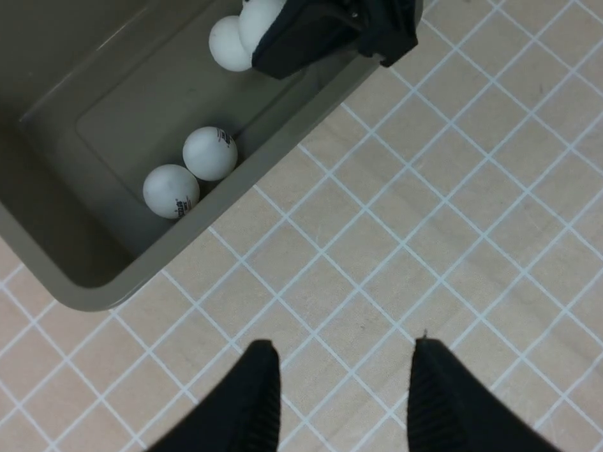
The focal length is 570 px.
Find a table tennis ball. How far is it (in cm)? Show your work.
Position in the image: (171, 186)
Edges: (151, 210), (189, 172)
Apparent span = √((189 - 151)² + (210 - 172)²) = 54 px
Real span ≈ 4.0 cm
Depth = focal length · real span / apparent span = 570 · 4.0 / 54 = 42.2 cm
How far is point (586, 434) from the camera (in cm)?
41.2
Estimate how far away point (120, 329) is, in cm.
43.8
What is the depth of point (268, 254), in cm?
44.3
